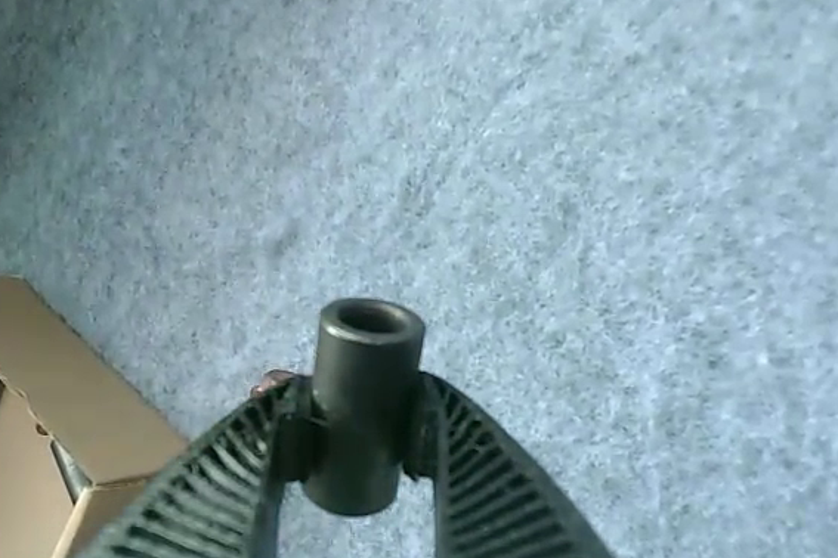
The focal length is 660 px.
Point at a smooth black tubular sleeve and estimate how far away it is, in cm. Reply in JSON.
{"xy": [365, 381], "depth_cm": 11.1}
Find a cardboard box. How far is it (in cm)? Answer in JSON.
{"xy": [33, 443], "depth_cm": 29.4}
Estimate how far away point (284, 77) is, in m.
0.251
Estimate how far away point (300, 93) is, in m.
0.246
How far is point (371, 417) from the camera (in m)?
0.113
